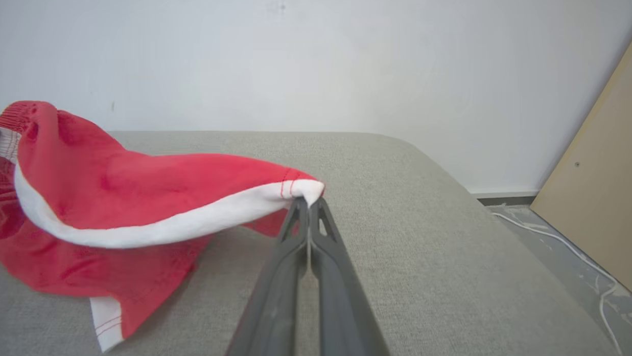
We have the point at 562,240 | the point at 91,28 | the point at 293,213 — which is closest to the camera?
the point at 293,213

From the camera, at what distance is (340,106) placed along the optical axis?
0.60m

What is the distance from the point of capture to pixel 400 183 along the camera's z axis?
13.06 inches

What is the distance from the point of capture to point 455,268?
216mm

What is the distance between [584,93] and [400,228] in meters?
0.82

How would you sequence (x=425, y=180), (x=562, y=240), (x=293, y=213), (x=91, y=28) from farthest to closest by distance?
(x=562, y=240) > (x=91, y=28) > (x=425, y=180) > (x=293, y=213)

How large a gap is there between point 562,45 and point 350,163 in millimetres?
666

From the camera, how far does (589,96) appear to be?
671mm

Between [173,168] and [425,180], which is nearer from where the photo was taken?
[173,168]

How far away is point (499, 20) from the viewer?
56.1cm

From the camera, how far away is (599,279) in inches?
24.86

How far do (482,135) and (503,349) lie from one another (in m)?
0.66

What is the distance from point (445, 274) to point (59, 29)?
74.7 centimetres

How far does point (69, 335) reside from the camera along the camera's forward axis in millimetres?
152

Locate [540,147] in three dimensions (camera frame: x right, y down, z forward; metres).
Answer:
(0.667, -0.091, 0.731)

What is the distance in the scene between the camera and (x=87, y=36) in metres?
0.48

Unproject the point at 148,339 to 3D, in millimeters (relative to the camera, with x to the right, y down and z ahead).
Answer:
(-109, 105, 154)

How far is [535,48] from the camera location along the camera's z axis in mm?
595

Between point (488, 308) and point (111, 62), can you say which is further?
point (111, 62)

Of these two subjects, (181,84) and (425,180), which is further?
(181,84)

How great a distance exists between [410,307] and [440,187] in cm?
20.1

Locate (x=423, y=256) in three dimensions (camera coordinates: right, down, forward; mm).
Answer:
(99, 72, 226)

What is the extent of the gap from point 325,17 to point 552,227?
954 mm
